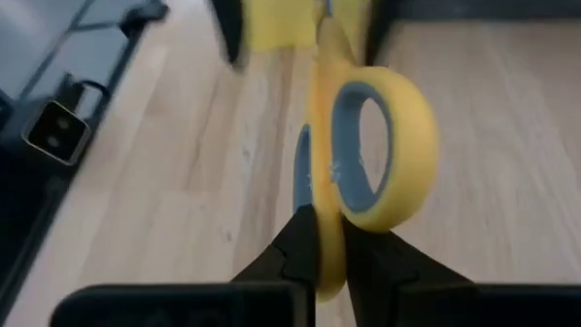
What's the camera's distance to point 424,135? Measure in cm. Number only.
6.5
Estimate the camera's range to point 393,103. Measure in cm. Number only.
6.8
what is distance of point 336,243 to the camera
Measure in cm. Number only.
9.1
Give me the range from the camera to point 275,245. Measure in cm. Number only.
7.6
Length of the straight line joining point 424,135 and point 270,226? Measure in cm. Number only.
16.0
